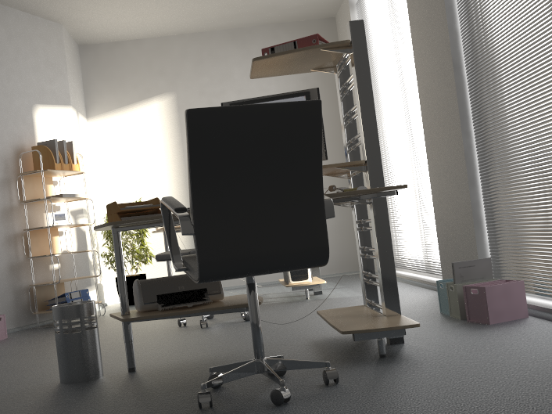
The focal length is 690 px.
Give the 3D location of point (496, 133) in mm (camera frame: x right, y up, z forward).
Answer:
(1283, 429, 4124)

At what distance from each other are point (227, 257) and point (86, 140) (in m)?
5.72

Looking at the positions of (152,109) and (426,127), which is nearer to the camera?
(426,127)

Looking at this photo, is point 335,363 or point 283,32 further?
point 283,32

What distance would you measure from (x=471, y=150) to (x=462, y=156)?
69mm

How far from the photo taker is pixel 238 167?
94.6 inches

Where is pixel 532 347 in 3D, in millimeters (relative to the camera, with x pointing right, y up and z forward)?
(1051, -579, 2907)

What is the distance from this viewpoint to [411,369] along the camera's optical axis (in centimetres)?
276

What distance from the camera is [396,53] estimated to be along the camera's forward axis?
610cm

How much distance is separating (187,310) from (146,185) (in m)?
4.82

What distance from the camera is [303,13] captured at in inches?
309

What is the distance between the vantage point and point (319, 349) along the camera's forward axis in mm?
3417

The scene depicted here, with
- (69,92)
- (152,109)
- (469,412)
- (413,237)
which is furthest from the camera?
(152,109)

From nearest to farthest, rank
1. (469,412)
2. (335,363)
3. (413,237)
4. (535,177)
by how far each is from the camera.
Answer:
(469,412), (335,363), (535,177), (413,237)

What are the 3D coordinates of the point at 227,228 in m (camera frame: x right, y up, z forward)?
(-0.17, -0.08, 2.41)

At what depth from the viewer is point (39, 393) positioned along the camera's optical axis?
3.09 m

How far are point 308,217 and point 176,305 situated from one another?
122 cm

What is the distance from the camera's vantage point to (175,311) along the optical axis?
10.7 feet

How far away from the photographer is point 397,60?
6021 mm

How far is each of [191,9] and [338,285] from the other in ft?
10.5

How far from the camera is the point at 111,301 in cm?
780

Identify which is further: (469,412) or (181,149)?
(181,149)

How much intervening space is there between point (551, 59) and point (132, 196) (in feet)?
17.8
